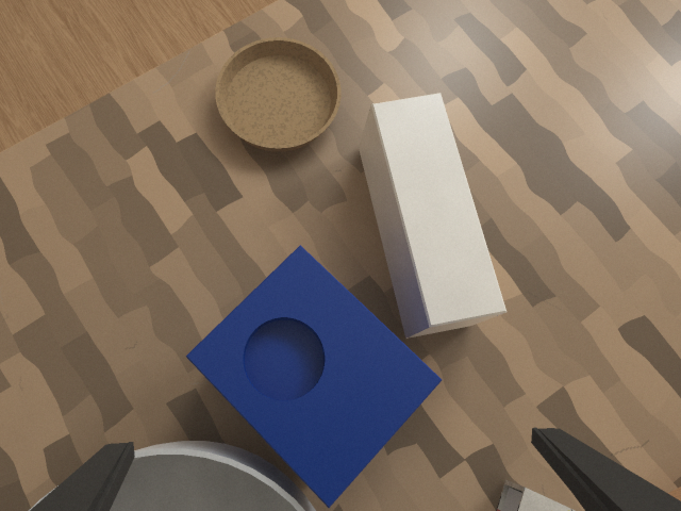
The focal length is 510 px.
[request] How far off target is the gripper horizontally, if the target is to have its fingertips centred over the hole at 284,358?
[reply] 2.7 centimetres
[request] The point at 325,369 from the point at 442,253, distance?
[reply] 7.4 centimetres
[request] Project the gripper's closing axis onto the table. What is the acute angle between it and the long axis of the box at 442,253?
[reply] 81°
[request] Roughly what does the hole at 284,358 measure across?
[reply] 3.0 centimetres
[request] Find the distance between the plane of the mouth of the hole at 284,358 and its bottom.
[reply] 0.7 centimetres
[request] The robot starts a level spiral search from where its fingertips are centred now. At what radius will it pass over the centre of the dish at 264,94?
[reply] 16.9 centimetres
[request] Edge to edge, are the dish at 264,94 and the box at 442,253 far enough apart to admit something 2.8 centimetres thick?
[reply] nope
